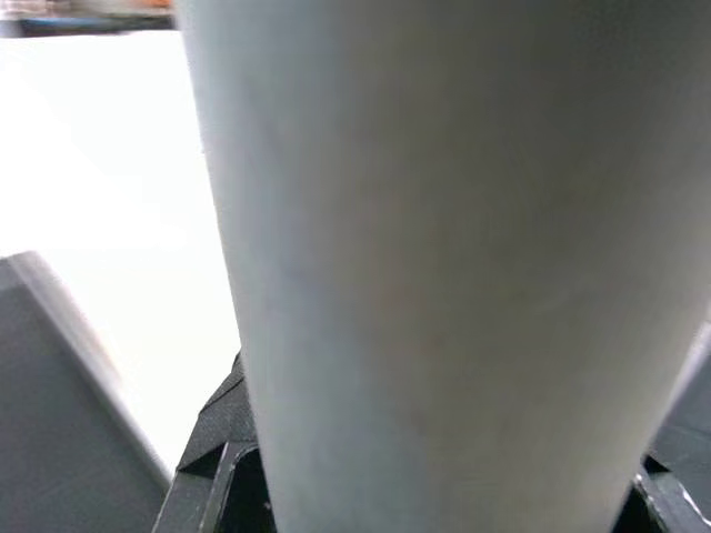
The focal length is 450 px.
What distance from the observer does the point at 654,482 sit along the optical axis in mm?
63

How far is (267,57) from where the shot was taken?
0.131 feet

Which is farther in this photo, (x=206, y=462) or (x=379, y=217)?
(x=206, y=462)

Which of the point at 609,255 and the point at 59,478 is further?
the point at 59,478

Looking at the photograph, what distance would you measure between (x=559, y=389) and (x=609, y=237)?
18 mm

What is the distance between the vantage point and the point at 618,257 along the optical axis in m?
0.04

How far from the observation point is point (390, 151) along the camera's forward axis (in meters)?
0.04

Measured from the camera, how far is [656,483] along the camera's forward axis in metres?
0.06

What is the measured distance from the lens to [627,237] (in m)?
0.04

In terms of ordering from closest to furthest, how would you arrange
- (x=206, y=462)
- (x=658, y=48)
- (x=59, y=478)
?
(x=658, y=48), (x=206, y=462), (x=59, y=478)

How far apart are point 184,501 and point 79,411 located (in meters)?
0.23

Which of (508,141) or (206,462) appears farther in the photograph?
(206,462)

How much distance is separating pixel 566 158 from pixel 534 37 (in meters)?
0.01

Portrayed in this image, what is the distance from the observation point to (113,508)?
0.20 metres

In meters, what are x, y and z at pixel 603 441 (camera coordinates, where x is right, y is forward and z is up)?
(0.030, 0.054, -0.022)

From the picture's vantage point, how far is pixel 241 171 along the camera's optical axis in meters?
0.05

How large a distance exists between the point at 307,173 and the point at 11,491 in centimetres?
24.9

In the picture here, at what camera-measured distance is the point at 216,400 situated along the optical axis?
76 mm

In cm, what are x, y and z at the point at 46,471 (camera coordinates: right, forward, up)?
(-14.8, 21.2, -10.0)

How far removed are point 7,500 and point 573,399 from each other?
252 millimetres

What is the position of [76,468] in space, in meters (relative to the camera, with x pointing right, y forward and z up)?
(-0.134, 0.213, -0.098)

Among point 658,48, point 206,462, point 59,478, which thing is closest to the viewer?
point 658,48
